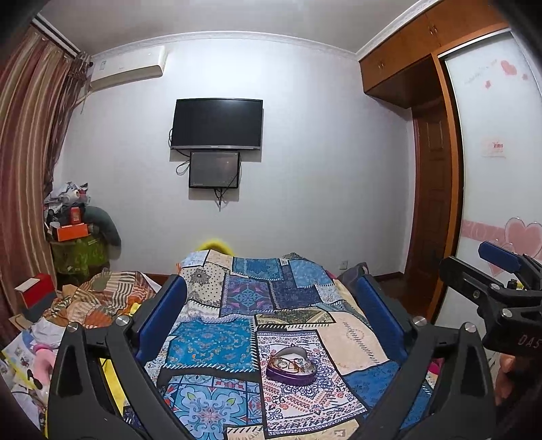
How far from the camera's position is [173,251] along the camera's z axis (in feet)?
5.323

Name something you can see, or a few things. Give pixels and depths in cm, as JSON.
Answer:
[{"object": "wooden wardrobe", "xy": [437, 162], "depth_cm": 154.2}, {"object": "smaller screen", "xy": [214, 169], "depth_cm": 153.3}, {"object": "patchwork bedspread", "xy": [217, 345], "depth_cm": 42.8}, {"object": "dark television", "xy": [217, 124], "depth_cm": 148.7}, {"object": "purple heart-shaped jewelry box", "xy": [291, 367], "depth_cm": 35.0}]

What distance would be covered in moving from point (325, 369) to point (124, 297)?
1.026m

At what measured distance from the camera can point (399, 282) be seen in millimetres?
1995

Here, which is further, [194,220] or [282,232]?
[282,232]

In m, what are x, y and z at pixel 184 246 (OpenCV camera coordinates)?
(-0.731, 0.237, 1.639)

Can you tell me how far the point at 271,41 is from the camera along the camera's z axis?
1.514m

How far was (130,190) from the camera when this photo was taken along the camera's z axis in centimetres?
148.2

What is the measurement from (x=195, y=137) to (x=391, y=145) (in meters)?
1.938

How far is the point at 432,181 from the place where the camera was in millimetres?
1640

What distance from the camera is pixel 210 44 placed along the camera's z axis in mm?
1415

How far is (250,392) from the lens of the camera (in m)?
0.298

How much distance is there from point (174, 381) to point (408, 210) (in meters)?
2.493

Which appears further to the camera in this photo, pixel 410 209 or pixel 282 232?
pixel 410 209

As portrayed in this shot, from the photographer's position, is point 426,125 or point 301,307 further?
point 426,125

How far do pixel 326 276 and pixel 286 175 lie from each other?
0.980 meters

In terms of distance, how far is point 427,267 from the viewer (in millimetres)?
1672

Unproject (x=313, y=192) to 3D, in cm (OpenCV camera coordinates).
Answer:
(36.4, -22.3, 178.4)
